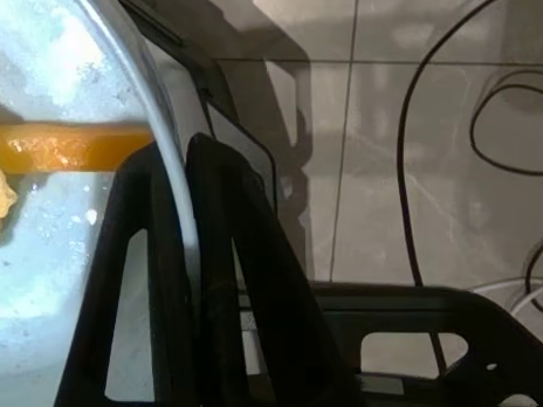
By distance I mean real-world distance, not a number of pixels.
A straight line from the spot at pixel (526, 170) to the spot at pixel (435, 157) would be 12cm long.
A straight line from the spot at pixel (362, 87) to the spot at pixel (503, 192) would be 25cm long.
A straight line from the spot at pixel (440, 76) to the spot at pixel (259, 27) would be 24cm long.
The depth of the spot at pixel (526, 170) is 108cm.
The spot at pixel (188, 9) has a depth from the camera of 97cm.
